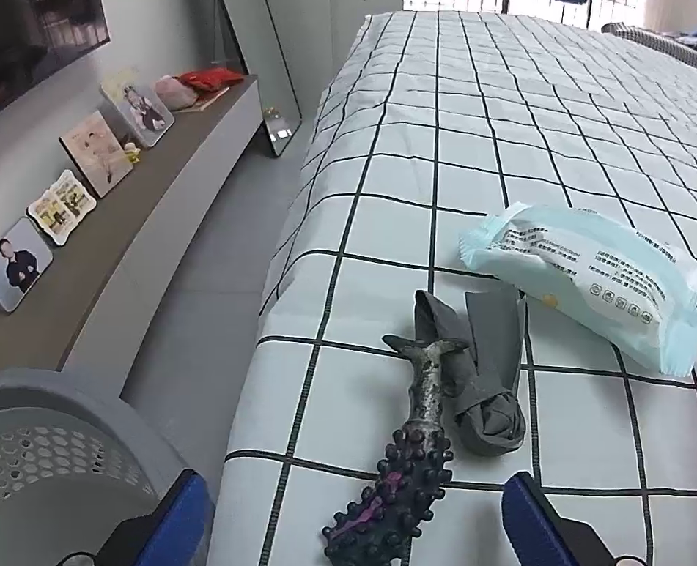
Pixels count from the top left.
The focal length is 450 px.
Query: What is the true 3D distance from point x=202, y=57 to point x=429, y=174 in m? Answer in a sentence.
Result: The actual distance between point x=202, y=57 and point x=429, y=174 is close to 1.87 metres.
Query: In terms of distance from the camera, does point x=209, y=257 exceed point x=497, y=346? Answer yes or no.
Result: yes
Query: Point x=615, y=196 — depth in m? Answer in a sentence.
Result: Point x=615, y=196 is at a depth of 0.24 metres.
